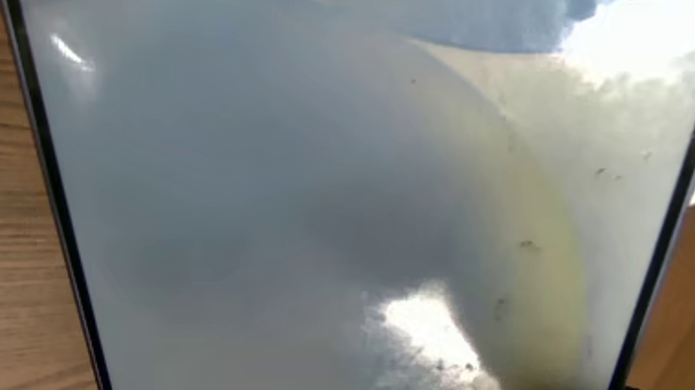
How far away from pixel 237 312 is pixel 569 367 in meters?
0.05

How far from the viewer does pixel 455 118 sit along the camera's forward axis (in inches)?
2.94

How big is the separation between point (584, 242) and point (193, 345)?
55 millimetres

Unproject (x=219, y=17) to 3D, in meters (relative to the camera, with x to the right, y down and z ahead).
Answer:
(-0.015, -0.021, 0.070)

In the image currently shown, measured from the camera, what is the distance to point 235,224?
0.255 feet

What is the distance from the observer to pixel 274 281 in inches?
3.17

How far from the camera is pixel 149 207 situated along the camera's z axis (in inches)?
3.01

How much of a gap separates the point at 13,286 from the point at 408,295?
0.22 meters

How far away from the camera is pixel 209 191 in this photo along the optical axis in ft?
0.25

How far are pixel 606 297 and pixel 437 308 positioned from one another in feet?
0.07

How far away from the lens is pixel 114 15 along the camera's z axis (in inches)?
2.73

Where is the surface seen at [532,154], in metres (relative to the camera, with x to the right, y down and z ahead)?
(0.023, -0.005, 0.076)

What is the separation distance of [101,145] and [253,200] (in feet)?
0.07

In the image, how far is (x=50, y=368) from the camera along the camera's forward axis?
0.27 meters

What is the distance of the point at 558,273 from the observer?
0.08 metres

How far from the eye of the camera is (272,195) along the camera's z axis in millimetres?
77

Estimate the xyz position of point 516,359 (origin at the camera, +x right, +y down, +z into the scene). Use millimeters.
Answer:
(24, 23, 84)
